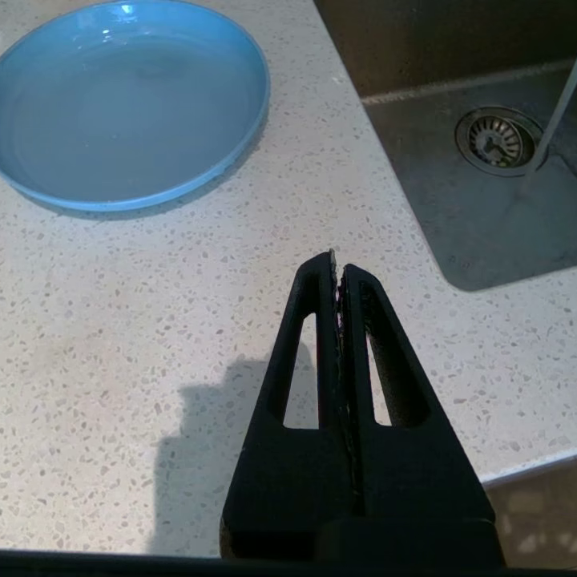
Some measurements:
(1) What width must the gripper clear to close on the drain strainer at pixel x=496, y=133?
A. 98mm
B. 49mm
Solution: A
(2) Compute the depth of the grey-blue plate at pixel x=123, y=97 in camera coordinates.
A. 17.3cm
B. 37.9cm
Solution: B
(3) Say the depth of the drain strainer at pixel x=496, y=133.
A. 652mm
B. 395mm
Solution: A
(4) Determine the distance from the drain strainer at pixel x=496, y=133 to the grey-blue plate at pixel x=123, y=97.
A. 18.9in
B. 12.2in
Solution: A
